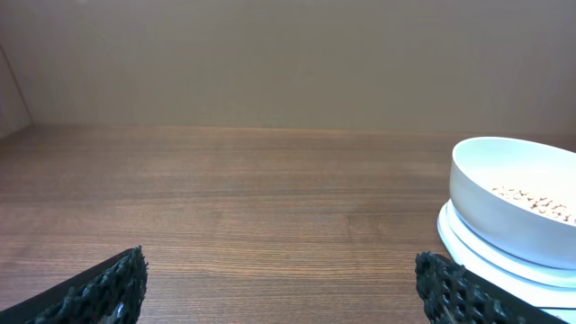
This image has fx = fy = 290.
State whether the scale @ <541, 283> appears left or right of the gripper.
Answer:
right
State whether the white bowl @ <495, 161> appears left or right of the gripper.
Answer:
right
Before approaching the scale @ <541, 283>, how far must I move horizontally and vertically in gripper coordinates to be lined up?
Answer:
right 23.0 cm / down 14.3 cm
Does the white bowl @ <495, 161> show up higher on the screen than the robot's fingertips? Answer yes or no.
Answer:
yes
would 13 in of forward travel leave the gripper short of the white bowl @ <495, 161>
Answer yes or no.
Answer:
no
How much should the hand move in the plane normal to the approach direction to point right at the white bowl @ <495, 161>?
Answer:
right 25.6 cm / down 8.5 cm
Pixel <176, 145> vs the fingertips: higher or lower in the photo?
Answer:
higher
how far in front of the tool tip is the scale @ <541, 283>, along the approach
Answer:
11.8 cm
